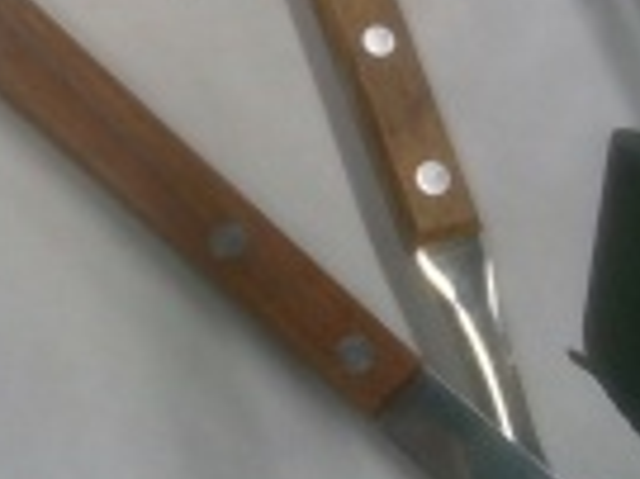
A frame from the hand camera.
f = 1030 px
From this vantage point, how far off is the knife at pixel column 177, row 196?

about 170 mm

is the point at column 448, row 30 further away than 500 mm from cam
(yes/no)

no

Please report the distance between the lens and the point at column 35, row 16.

about 171 mm

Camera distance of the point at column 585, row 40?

about 210 mm

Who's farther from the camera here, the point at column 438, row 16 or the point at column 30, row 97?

the point at column 438, row 16

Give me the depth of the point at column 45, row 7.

about 184 mm

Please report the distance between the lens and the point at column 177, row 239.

about 170 mm

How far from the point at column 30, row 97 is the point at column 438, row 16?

about 82 mm

